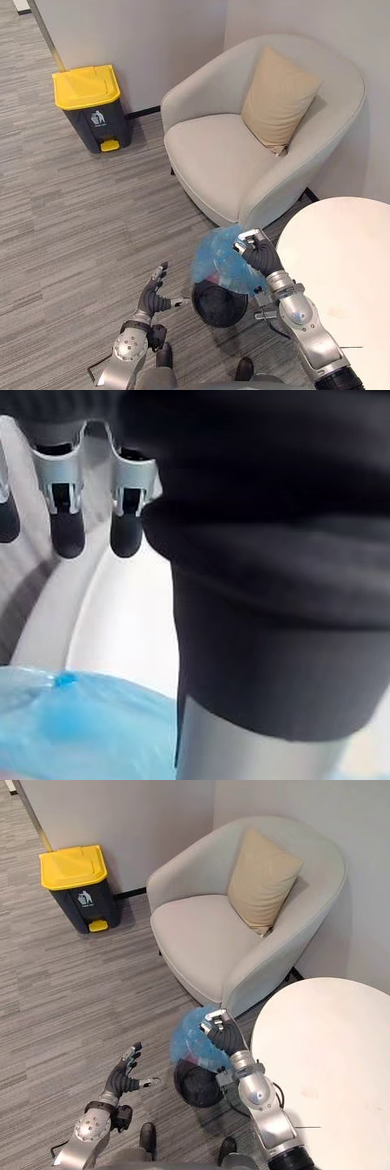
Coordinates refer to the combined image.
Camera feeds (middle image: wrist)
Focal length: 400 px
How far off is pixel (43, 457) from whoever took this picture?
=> Approximately 15.3 centimeters.
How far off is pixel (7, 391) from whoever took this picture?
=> Approximately 8.3 centimeters.
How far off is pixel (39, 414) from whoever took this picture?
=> Approximately 9.0 centimeters.
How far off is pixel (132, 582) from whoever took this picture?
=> Approximately 66.2 centimeters.
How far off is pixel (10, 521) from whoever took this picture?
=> Approximately 18.0 centimeters.
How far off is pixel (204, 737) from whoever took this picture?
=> Approximately 7.6 centimeters.
